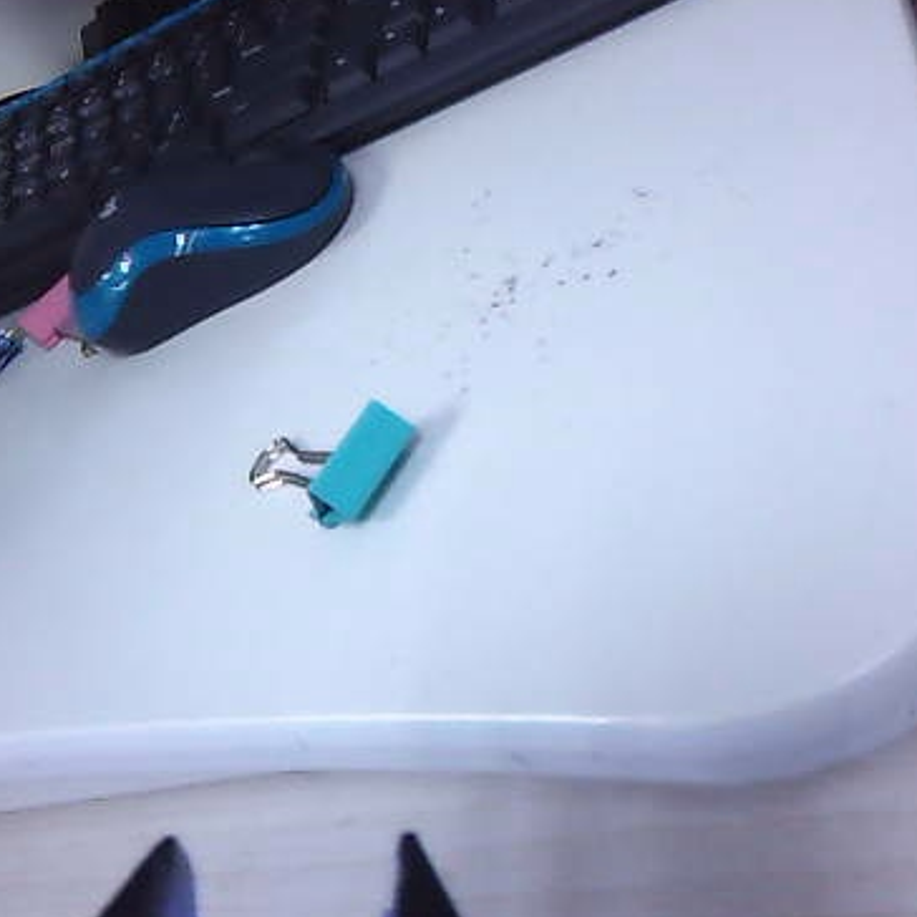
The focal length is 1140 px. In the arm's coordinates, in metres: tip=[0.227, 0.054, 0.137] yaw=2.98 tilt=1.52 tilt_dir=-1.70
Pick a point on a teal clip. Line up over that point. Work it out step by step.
Teal clip: at (353, 472)
Spot straight below the gripper: below the picture
Error right in the picture ≈ -0.037 m
Error up in the picture ≈ 0.133 m
Picture right, in the arm's axes = (cos(yaw), sin(yaw)) = (cos(2.98), sin(2.98)) = (-0.987, 0.161)
Picture up, in the arm's axes = (-sin(yaw), cos(yaw)) = (-0.161, -0.987)
Move = error right * picture right + error up * picture up = -0.037 * (-0.987, 0.161) + 0.133 * (-0.161, -0.987) = (0.015, -0.137) m
Goal = tip + move = (0.227, 0.054) + (0.015, -0.137) = (0.242, -0.083) m
Length of the move = sqrt(0.015^2 + (-0.137)^2) = 0.138 m
Lined up before moving (within 0.02 m)? 0.138 >= 0.02, so no
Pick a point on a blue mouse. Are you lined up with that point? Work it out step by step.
Blue mouse: at (185, 238)
Spot straight below the gripper: below the picture
Error right in the picture ≈ -0.088 m
Error up in the picture ≈ 0.247 m
Picture right, in the arm's axes = (cos(yaw), sin(yaw)) = (cos(2.98), sin(2.98)) = (-0.987, 0.161)
Picture up, in the arm's axes = (-sin(yaw), cos(yaw)) = (-0.161, -0.987)
Move = error right * picture right + error up * picture up = -0.088 * (-0.987, 0.161) + 0.247 * (-0.161, -0.987) = (0.047, -0.258) m
Goal = tip + move = (0.227, 0.054) + (0.047, -0.258) = (0.274, -0.204) m
Length of the move = sqrt(0.047^2 + (-0.258)^2) = 0.262 m
Lined up (within 0.02 m)? 0.262 >= 0.02, so no
